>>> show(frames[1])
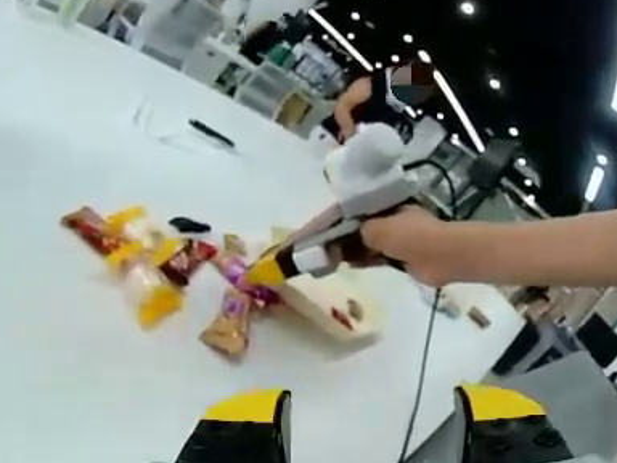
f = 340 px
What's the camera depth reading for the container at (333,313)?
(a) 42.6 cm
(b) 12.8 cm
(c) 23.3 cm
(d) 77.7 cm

(a)

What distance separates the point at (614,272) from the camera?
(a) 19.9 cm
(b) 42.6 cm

(a)

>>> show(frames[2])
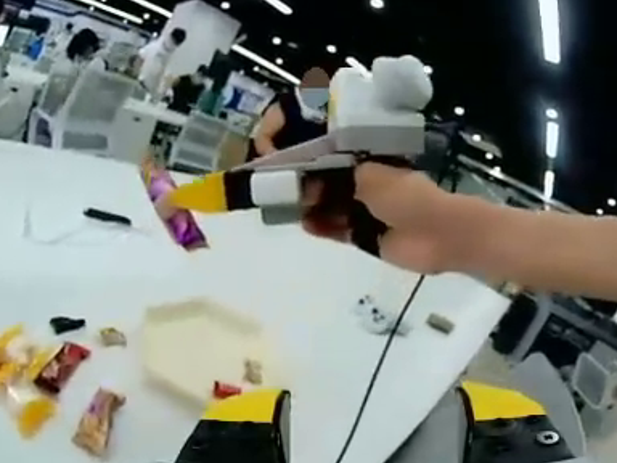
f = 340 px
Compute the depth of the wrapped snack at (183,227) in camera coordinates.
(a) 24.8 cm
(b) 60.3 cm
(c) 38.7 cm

(a)

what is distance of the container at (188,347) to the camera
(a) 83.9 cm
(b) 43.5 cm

(b)

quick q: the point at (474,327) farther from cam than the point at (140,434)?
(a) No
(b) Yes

(b)

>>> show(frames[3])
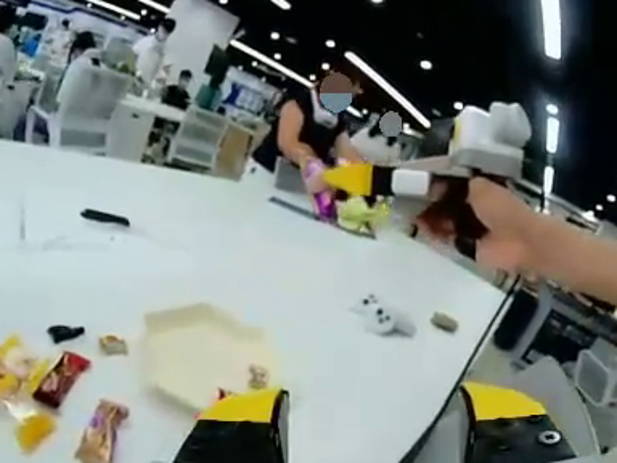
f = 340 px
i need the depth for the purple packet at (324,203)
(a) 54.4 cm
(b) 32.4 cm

(b)

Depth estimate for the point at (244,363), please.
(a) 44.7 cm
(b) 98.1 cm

(a)

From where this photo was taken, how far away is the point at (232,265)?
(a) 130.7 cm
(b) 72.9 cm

(b)

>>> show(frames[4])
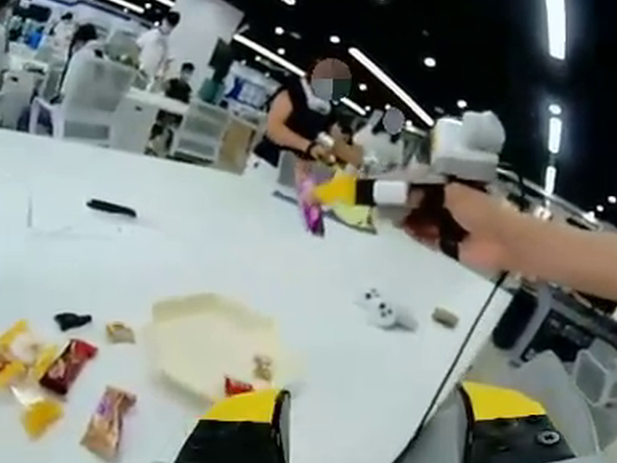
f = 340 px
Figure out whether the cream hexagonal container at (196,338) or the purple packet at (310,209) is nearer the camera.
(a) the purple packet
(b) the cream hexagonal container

(a)

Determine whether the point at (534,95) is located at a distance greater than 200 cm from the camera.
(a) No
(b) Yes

(b)

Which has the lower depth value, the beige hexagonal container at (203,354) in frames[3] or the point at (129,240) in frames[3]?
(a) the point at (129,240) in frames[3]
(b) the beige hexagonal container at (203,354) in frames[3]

(b)

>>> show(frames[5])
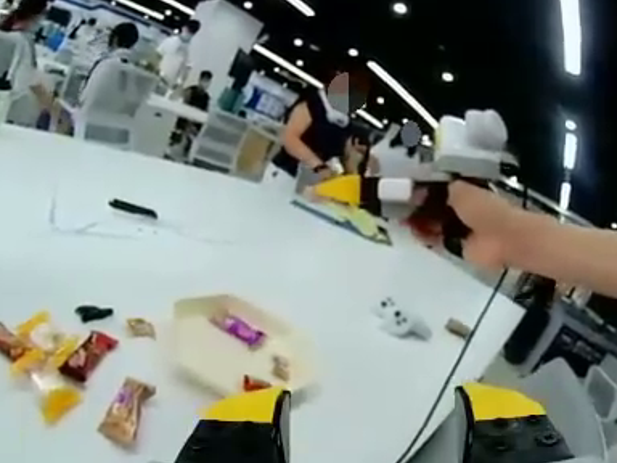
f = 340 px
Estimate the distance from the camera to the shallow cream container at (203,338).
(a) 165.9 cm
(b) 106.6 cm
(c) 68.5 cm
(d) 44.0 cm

(d)

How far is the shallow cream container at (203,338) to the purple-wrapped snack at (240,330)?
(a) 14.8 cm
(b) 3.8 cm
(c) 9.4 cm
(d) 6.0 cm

(d)

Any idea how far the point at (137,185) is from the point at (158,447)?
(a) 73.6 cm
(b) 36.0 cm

(a)

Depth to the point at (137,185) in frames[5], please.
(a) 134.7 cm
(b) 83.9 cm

(b)

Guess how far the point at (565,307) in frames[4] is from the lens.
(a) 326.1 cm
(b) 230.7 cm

(b)

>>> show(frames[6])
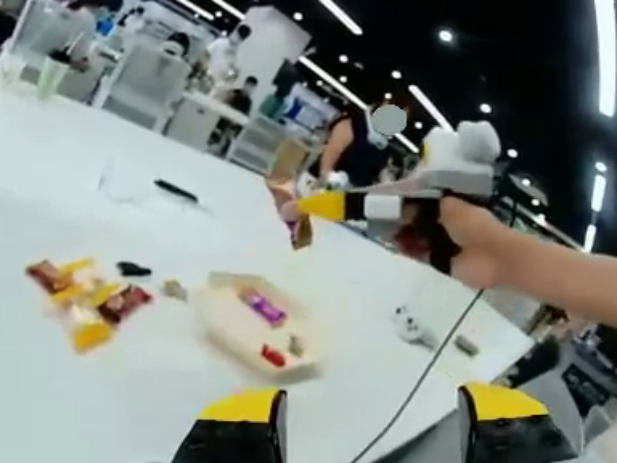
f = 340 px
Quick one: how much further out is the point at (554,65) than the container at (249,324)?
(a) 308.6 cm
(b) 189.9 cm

(b)

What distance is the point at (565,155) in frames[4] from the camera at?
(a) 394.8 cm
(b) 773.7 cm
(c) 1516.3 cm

(a)

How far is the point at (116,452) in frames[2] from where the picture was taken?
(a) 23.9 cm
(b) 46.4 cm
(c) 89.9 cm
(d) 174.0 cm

(a)

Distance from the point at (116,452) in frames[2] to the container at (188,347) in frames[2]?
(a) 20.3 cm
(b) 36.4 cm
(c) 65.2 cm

(a)

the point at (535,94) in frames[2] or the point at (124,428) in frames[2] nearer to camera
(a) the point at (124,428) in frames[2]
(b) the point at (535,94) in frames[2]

(a)

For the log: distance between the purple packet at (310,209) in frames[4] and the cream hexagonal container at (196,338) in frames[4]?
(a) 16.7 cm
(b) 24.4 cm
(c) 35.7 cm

(b)

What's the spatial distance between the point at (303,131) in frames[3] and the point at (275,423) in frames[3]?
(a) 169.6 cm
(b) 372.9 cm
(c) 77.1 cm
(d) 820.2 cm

(a)

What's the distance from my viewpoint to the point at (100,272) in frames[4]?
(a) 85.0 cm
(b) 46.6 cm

(b)

